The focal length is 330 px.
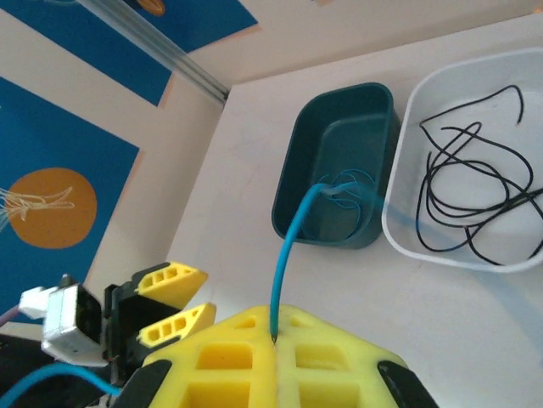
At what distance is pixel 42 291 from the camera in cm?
26.0

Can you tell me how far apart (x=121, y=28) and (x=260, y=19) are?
318 millimetres

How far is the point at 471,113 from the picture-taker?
428mm

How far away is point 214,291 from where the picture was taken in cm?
62.5

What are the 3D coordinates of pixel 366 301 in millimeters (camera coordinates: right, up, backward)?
(127, -127, -433)

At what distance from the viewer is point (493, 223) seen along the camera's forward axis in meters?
0.368

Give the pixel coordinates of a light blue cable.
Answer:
(283, 256)

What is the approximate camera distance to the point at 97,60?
686mm

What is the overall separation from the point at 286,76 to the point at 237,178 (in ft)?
0.807

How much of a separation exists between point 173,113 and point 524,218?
2.395 feet

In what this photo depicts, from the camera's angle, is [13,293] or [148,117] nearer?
[13,293]

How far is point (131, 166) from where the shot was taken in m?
0.755

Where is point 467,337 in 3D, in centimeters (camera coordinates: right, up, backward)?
(20.8, -14.1, -34.9)

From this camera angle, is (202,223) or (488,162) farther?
(202,223)

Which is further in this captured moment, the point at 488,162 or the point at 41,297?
the point at 488,162

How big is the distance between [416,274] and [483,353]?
102mm

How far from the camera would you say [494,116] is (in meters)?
0.409

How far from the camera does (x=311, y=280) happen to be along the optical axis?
0.498 meters
